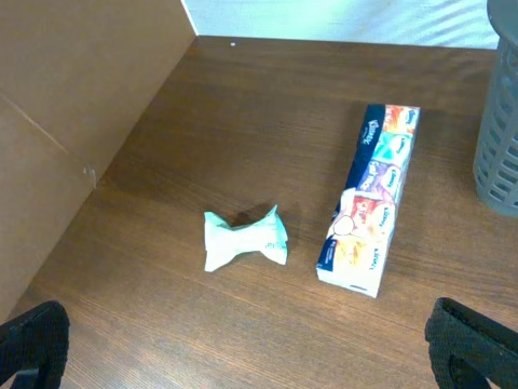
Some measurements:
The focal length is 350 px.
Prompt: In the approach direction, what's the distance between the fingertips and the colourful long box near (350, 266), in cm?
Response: The forward offset of the colourful long box from the gripper's fingertips along the approach axis is 25.7 cm.

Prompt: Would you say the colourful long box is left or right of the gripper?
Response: Measured against the claw, the colourful long box lies right.

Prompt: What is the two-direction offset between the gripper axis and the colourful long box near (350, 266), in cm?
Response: To line the gripper up with the colourful long box near (350, 266) in its own frame, it should move 10.5 cm right and 17.9 cm down.

